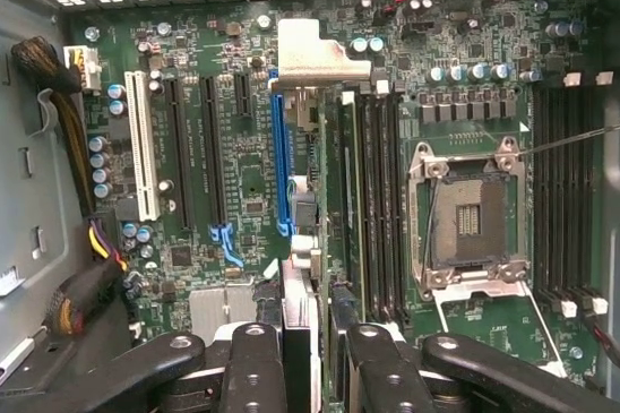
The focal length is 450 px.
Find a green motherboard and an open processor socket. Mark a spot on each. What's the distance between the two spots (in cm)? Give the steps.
Green motherboard: pixel (233, 173), depth ≈ 27.1 cm
Open processor socket: pixel (467, 220), depth ≈ 28.2 cm
Difference across the image ≈ 15.0 cm
Depth difference = 28.2 - 27.1 = 1.1 cm
Straight-line distance = √(difference across the image² + depth difference²) = √(15.0² + 1.1²) = 15.0 cm
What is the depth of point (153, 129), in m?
0.264
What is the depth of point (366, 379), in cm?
8.5
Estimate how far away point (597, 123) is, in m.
0.283
